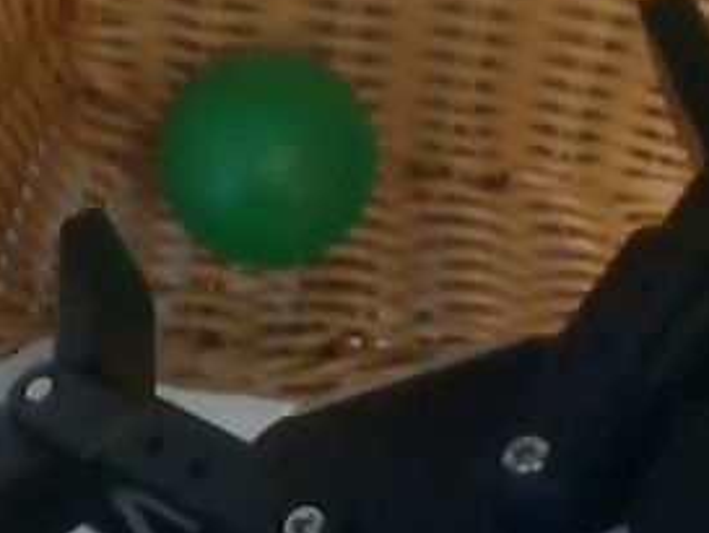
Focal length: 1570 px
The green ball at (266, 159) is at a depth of 0.308 metres.
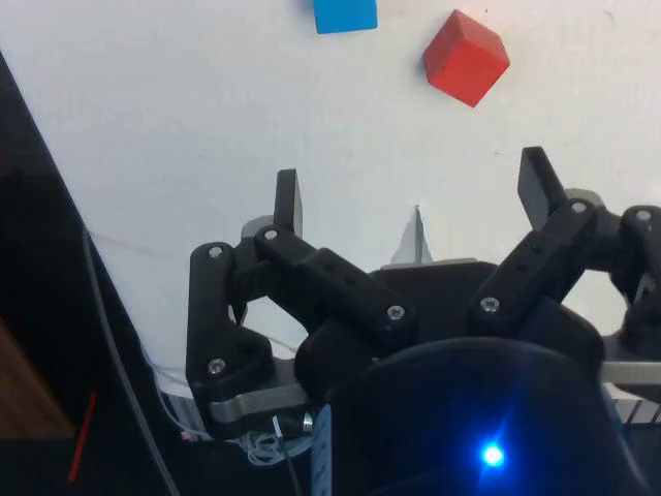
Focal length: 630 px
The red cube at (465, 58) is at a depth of 0.517 metres.
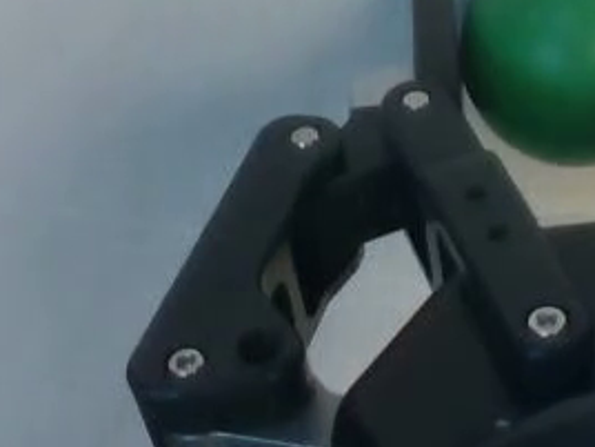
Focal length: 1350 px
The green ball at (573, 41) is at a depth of 0.227 metres.
